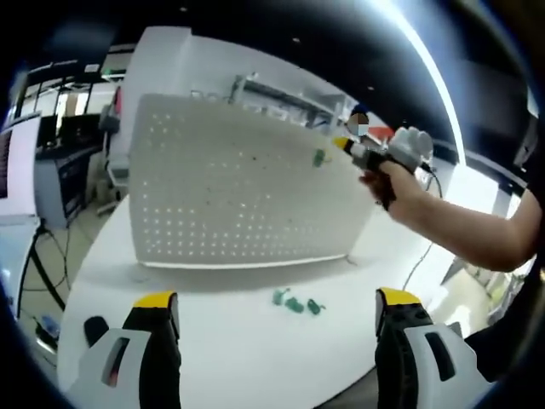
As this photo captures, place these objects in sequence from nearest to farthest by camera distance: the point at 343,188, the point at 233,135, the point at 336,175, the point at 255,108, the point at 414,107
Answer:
1. the point at 233,135
2. the point at 336,175
3. the point at 343,188
4. the point at 255,108
5. the point at 414,107

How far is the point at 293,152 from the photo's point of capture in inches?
14.94

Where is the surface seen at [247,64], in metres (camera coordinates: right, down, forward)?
(-0.439, -2.262, 2.168)

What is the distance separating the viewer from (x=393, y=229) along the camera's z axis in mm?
1225

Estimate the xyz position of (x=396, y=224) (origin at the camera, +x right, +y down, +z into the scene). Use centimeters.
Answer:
(111.1, 15.0, 139.2)

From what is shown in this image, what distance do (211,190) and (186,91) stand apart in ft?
8.708

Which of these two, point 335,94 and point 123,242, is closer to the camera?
point 123,242

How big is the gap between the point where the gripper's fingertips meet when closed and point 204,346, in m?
0.249

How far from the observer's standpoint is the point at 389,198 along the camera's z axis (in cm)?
26.8

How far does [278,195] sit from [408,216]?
0.276m

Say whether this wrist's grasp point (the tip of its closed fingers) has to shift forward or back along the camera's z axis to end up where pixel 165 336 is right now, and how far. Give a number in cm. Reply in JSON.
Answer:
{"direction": "back", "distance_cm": 6.9}

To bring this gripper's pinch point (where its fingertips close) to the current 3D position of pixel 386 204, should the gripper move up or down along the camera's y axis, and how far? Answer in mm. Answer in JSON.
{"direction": "up", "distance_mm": 56}

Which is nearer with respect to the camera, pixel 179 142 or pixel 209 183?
pixel 179 142

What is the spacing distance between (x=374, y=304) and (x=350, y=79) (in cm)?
348.0

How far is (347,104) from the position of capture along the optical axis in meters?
2.633

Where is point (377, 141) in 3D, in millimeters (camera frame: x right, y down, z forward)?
(2189, -1417, 3247)

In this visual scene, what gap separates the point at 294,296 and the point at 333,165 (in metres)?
0.344

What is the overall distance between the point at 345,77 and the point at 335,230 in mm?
3253

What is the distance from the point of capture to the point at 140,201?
0.285 meters

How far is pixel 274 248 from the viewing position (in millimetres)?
480

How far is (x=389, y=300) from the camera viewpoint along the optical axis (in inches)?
3.16

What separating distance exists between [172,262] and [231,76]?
2845 millimetres

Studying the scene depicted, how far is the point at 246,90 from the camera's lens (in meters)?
2.298

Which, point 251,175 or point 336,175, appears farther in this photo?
point 336,175

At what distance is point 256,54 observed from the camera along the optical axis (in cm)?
213.1

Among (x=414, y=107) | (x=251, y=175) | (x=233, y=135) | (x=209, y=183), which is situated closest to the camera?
(x=233, y=135)

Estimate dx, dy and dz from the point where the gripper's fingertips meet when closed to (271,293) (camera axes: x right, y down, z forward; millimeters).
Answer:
(-7, 156, 281)
